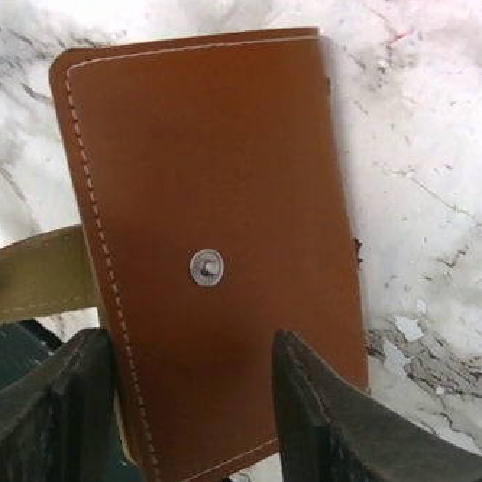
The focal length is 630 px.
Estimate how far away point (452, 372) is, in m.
0.18
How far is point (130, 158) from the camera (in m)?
0.14
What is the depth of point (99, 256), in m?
0.14
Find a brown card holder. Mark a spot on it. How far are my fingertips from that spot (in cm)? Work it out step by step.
Where the fingertips would meet: at (191, 344), depth ≈ 14.9 cm
Brown card holder: at (194, 119), depth ≈ 14.9 cm
Forward = object depth - fingertip depth = 14.9 - 14.9 = 0.0 cm
Right of the fingertips ≈ 0.1 cm
Down from the fingertips ≈ -5.3 cm
Distance = √(forward² + right² + down²) = √(0.0² + 0.1² + (-5.3)²) = 5.3 cm
